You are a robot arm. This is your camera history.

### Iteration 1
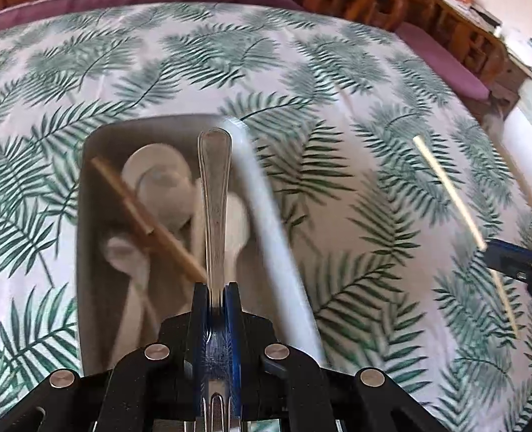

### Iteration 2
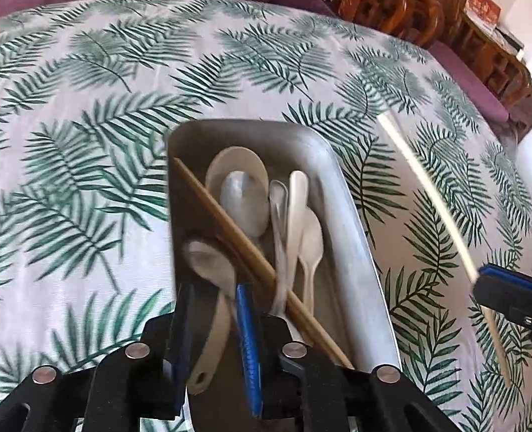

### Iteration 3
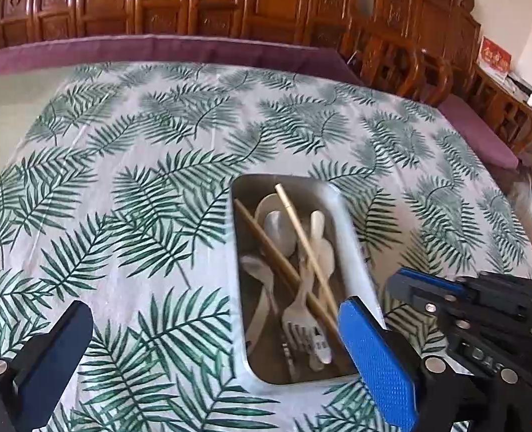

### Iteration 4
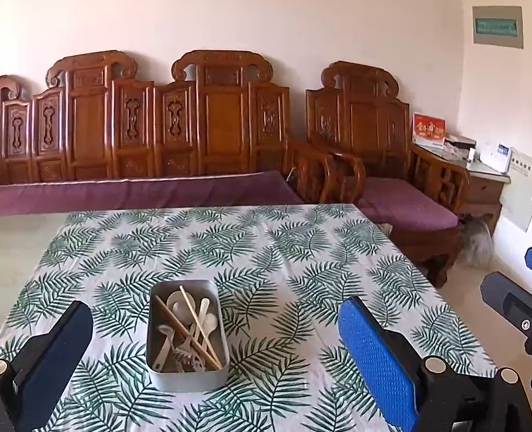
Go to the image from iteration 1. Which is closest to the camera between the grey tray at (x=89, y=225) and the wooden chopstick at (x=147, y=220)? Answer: It looks like the grey tray is nearer.
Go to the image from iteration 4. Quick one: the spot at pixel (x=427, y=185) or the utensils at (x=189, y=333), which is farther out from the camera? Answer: The spot at pixel (x=427, y=185) is deeper.
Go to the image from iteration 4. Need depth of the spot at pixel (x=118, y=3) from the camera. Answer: I'd say 118.0 cm.
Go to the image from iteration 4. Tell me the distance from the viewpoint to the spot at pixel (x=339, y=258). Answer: Approximately 76.6 cm.
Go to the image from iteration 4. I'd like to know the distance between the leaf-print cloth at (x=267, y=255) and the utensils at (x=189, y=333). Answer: Just about 32.1 cm.
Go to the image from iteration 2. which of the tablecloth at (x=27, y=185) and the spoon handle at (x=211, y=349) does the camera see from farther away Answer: The tablecloth is further away.
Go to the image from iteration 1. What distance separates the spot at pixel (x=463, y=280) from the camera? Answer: Depth: 27.3 cm.
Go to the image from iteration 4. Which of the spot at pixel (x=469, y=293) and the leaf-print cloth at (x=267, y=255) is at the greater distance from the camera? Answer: I think the spot at pixel (x=469, y=293).
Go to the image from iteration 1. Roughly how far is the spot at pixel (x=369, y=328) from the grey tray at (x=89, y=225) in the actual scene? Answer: 21.5 cm or so.
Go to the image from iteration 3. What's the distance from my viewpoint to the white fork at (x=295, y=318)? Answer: Close to 25.6 cm.
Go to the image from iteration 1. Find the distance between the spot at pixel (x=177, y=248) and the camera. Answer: I'd say 19.4 cm.
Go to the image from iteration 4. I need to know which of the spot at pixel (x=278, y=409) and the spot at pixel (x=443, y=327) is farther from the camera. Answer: That's the spot at pixel (x=443, y=327).
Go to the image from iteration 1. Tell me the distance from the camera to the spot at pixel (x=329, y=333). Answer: 21.3 cm or so.
